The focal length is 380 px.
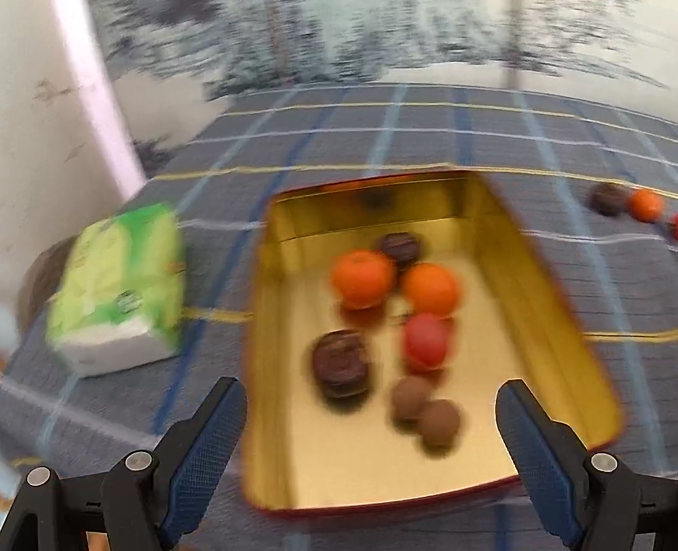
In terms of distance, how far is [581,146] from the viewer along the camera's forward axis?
0.42 m

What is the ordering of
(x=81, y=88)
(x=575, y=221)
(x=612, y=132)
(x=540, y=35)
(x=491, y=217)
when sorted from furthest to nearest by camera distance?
(x=81, y=88), (x=540, y=35), (x=612, y=132), (x=575, y=221), (x=491, y=217)

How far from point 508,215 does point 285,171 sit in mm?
265

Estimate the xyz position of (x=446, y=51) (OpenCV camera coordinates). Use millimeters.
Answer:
(214, -465, 671)

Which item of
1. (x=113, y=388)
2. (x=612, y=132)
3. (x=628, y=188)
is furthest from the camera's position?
(x=612, y=132)

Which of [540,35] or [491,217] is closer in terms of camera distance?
[491,217]

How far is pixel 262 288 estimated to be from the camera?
0.785ft

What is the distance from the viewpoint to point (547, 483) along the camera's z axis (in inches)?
2.71

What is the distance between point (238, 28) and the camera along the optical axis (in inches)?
26.80

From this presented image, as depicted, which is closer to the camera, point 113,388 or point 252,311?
point 252,311

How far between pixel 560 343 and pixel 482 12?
714 millimetres

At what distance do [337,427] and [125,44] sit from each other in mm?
971

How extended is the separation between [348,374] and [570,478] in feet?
0.49

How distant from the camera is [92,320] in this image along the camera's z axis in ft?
0.73

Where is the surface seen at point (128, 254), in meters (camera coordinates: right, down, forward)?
(-0.156, -0.016, 0.252)

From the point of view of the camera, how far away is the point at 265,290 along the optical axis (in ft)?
0.81

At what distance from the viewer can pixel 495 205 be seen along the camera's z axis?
0.886 ft

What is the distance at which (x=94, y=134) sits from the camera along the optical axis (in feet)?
2.83

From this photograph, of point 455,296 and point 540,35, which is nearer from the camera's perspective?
point 455,296

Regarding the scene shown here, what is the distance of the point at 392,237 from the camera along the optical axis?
11.02 inches

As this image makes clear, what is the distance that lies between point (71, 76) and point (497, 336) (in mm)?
1116

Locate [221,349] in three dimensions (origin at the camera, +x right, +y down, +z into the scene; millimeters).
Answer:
(-83, 51, 257)

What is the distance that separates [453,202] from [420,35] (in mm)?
553
